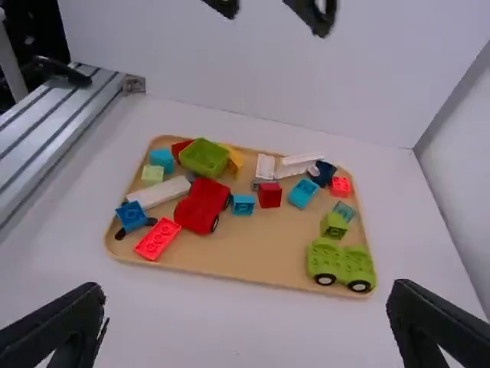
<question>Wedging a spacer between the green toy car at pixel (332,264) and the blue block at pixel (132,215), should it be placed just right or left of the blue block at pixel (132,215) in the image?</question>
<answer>right</answer>
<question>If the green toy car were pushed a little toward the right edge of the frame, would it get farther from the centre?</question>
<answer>yes</answer>
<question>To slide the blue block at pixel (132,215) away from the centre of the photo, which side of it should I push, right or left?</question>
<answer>right</answer>
